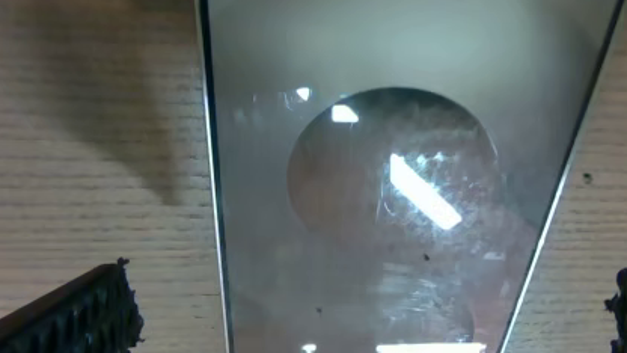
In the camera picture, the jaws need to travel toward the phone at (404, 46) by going up.
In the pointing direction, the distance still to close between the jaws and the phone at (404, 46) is 22mm.
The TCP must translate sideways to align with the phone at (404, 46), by 5mm right.
